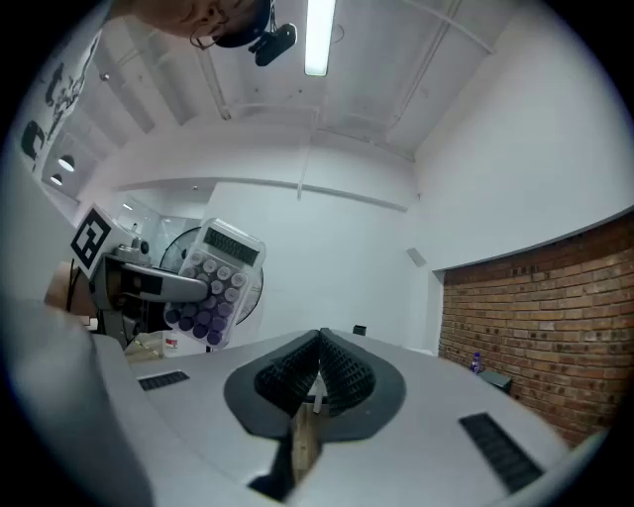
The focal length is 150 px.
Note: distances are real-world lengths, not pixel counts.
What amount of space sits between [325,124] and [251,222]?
1.91 metres

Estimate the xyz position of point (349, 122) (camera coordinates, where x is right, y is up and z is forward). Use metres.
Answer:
(0.463, 1.991, 1.824)

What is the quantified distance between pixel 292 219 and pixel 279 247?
1.123ft

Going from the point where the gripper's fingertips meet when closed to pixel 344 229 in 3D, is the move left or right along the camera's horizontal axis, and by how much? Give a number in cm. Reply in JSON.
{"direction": "right", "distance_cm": 29.0}

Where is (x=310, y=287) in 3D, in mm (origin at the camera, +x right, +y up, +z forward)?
(-80, -340, 1452)

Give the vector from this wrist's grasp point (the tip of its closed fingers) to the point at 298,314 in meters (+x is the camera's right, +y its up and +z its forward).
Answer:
(-0.186, -0.540, 1.276)

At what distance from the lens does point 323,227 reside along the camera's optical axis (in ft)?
5.30

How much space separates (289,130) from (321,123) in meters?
0.51

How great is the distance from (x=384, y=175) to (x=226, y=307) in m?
2.24

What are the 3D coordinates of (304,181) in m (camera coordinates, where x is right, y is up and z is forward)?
(-0.167, 0.851, 1.676)

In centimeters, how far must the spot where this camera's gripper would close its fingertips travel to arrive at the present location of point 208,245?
14.2

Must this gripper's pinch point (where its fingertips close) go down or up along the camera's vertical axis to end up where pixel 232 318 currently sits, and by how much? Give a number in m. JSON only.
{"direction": "down", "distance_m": 0.021}

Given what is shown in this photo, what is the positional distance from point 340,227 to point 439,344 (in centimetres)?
171.8

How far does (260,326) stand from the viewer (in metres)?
1.32

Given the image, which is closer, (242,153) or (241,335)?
(241,335)

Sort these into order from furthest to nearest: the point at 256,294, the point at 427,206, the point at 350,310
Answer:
the point at 427,206, the point at 350,310, the point at 256,294

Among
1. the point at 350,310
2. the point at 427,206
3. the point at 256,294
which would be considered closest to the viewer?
the point at 256,294

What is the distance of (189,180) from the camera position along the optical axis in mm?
1638

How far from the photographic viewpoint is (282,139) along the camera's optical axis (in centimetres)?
183.4

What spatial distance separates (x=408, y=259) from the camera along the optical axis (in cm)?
160.9

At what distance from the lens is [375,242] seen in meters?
1.63

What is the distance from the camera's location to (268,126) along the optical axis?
1.89 meters

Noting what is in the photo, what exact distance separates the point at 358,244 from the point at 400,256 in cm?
53.8

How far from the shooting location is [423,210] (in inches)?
63.80

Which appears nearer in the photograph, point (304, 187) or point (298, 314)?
point (298, 314)

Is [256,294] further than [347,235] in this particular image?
No

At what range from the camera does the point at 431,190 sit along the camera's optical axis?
1.54 meters
